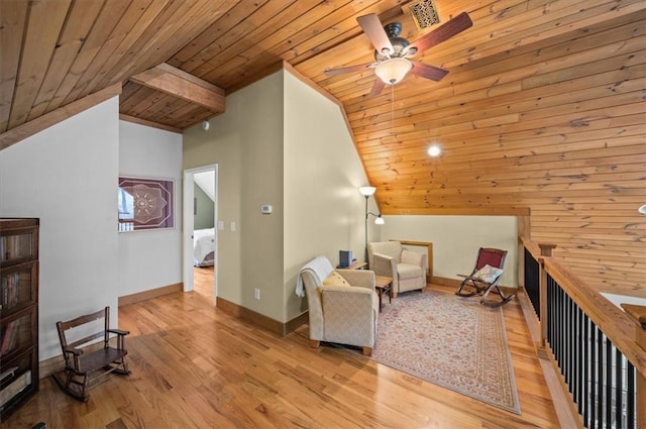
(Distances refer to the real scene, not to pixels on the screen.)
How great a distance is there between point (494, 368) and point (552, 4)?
306 cm

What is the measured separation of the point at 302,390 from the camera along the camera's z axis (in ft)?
6.57

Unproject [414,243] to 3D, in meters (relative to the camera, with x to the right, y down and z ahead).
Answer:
(1.77, 0.57, 4.99)

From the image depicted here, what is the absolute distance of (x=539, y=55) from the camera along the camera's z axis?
256 centimetres

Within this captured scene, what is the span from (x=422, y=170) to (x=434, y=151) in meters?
0.44

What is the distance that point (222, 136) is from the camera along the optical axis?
355 cm

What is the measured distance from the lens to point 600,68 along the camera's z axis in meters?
2.49

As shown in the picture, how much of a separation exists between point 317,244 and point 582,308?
2.48 m

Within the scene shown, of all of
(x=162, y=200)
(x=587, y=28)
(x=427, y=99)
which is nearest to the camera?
(x=587, y=28)

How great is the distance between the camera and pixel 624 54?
2346 mm

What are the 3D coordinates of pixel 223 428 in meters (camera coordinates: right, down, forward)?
(-0.64, 1.38, 1.66)

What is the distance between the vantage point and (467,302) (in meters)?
3.85

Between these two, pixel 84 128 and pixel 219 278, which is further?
pixel 219 278

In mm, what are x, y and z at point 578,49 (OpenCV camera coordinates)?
(2423, -1558, 2434)

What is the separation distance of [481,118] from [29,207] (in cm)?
471

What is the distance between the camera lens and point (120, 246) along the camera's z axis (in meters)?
3.64

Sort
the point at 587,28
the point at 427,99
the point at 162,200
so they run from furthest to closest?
the point at 162,200 → the point at 427,99 → the point at 587,28

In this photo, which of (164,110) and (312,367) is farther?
(164,110)

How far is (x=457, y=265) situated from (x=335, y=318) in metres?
3.13

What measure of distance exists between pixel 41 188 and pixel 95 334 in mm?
1315

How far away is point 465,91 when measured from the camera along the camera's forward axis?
3.09 meters

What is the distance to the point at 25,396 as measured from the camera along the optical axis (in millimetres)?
1832

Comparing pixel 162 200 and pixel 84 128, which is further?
pixel 162 200
